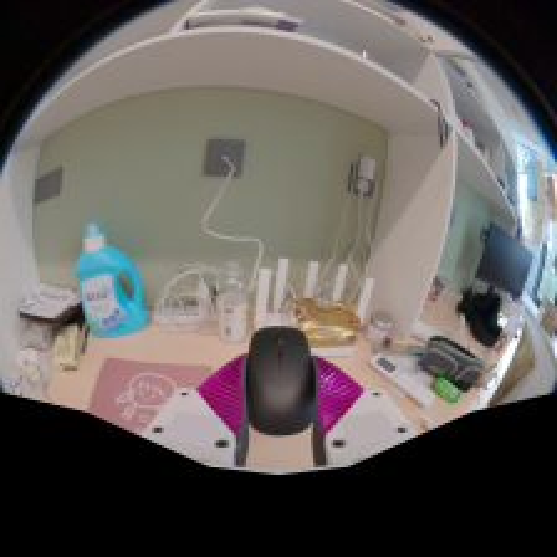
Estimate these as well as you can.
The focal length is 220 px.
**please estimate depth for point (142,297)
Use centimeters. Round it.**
about 52cm

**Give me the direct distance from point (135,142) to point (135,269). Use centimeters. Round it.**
about 31cm

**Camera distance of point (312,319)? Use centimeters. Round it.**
about 46cm

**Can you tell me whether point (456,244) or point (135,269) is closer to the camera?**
point (135,269)

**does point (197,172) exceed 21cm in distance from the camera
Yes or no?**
yes

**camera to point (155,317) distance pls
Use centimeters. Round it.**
about 49cm

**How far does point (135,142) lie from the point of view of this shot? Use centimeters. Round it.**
about 35cm

